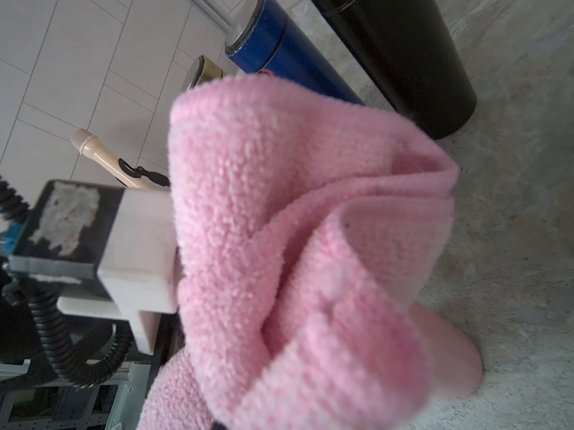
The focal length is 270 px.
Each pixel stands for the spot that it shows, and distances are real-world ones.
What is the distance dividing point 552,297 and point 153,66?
0.86 m

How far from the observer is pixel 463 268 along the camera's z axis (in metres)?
0.28

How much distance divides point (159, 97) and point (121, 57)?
121 millimetres

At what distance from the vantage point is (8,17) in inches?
19.51

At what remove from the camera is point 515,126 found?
29.7cm

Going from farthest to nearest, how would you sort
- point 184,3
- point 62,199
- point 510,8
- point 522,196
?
1. point 184,3
2. point 510,8
3. point 522,196
4. point 62,199

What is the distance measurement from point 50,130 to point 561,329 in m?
0.88

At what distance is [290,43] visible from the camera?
0.28 metres

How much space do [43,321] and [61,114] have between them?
0.70 meters

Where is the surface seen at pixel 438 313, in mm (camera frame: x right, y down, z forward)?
(147, 92, 285)

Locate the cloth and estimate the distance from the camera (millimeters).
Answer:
[290, 242], 60 millimeters

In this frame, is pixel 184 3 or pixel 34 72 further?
pixel 184 3

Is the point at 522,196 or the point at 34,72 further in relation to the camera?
the point at 34,72

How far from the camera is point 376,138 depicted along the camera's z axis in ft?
0.23

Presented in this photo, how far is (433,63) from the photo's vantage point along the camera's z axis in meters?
0.27

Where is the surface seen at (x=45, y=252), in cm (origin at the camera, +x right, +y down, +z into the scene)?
(-7.2, 1.0, 6.9)

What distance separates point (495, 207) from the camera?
28.5 centimetres

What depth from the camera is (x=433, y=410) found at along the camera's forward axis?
263 mm
